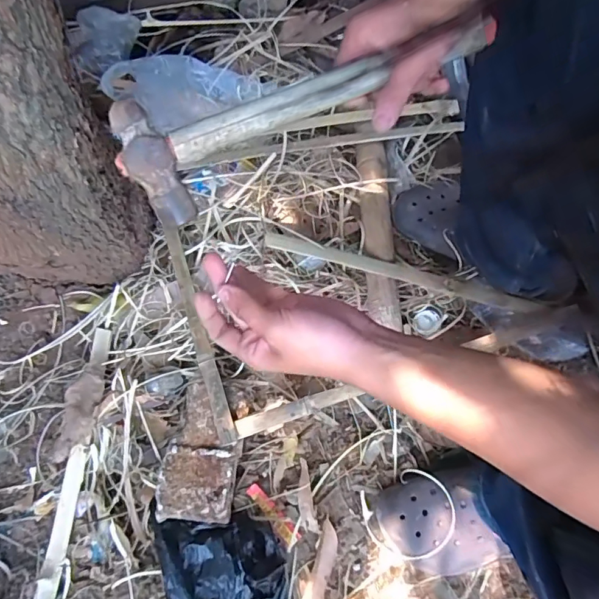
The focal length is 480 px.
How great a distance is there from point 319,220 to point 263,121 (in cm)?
38.6

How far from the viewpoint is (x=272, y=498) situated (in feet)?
2.09

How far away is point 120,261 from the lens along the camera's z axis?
667 millimetres

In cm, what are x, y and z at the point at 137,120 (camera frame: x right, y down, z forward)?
(-11.7, -13.0, 33.7)

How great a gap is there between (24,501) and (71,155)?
18.43 inches

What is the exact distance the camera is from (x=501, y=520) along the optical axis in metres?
0.51

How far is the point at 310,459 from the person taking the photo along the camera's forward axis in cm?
67.0

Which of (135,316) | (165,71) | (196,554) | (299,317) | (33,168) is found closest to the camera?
(299,317)

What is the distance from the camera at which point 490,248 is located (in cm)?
66.3

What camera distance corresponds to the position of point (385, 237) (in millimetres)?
699

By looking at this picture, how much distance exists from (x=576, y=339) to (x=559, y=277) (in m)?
0.09

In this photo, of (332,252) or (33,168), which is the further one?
(332,252)

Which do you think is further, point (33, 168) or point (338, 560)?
point (338, 560)

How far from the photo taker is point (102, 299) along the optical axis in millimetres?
696

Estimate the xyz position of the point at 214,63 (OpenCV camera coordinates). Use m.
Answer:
(-0.150, -0.417, 0.821)

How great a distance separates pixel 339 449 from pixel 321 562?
140 millimetres

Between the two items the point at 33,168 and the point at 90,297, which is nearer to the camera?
the point at 33,168

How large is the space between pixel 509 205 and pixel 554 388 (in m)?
0.39

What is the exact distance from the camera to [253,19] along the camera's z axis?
837mm

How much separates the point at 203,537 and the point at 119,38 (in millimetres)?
764

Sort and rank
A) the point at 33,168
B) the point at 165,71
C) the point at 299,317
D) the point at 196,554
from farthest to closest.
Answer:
the point at 165,71 > the point at 196,554 > the point at 33,168 > the point at 299,317

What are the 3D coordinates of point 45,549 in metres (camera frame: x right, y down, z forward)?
(-0.331, 0.325, 0.624)

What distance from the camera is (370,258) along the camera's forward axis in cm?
68.4
